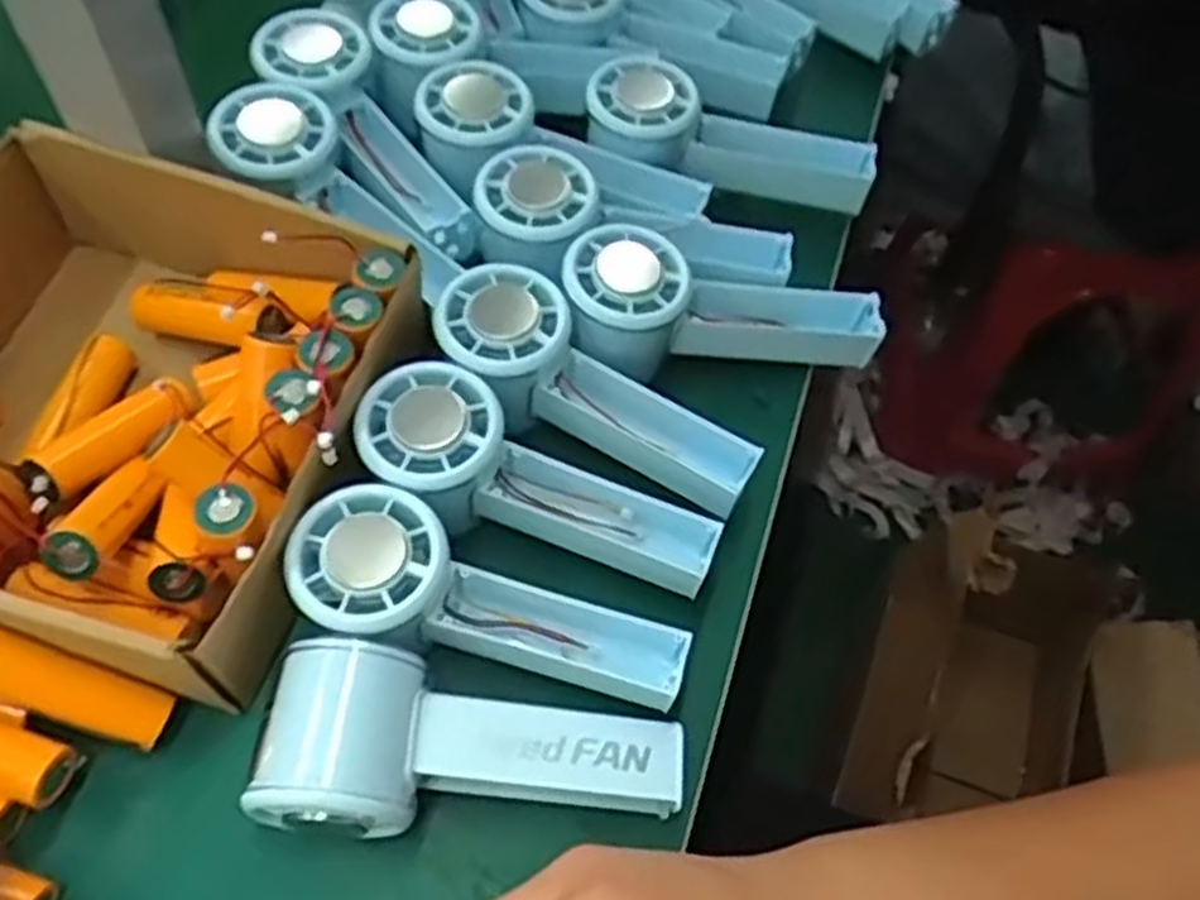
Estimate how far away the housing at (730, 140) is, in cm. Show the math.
Endpoints: (586, 86), (869, 189)
Real span: about 15.6 cm
Span in pixels = sqrt((869 - 586)^2 + (189 - 86)^2) = 301 px
Focal length: about 970 px
Depth = focal length * real span / span in pixels = 970 * 15.6 / 301 = 50.3 cm
